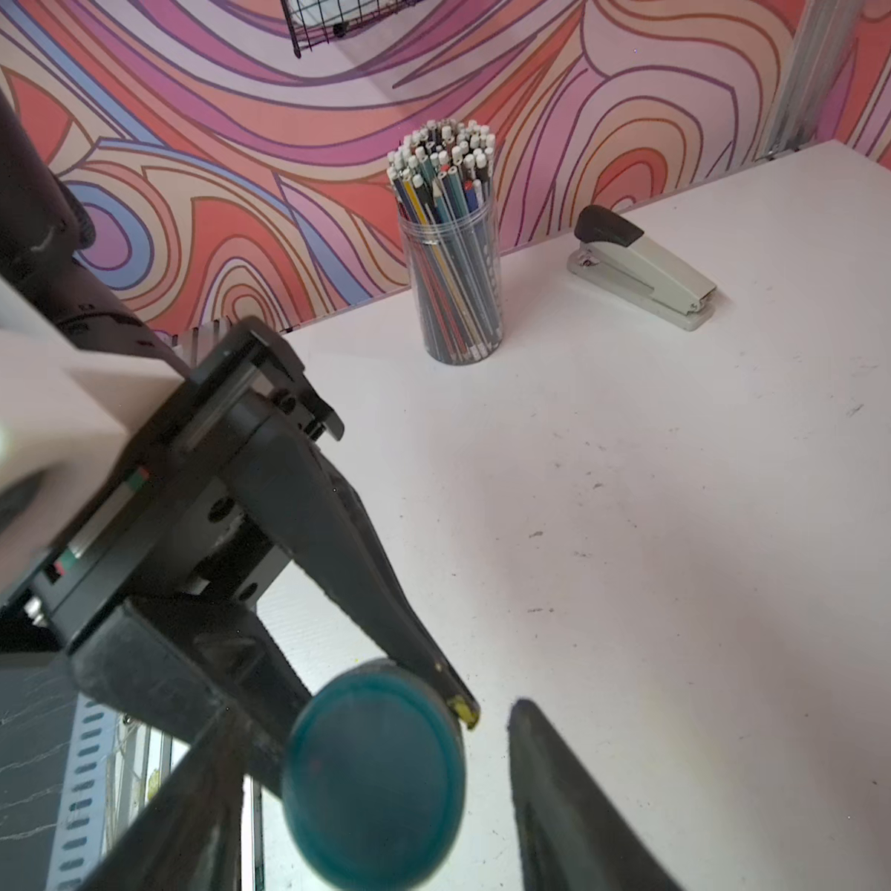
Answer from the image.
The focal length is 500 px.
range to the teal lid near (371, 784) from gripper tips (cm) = 1
